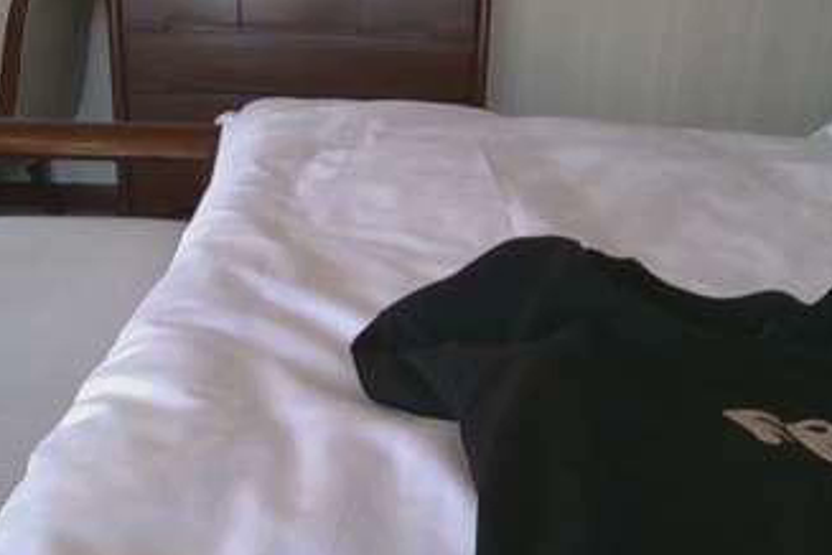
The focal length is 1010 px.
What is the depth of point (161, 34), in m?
2.99
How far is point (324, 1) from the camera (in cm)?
298.2
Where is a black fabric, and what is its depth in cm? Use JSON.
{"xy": [660, 434], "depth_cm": 46.5}
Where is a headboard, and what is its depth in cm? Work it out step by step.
Pixel: (212, 29)
Opposite edges: (110, 36), (487, 36)
Apparent span = 487 − 110 = 377 px
Physical span ≈ 113.2 cm
Distance = focal length × physical span ÷ apparent span = 1010 × 113.2 ÷ 377 = 303.3 cm
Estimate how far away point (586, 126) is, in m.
1.51
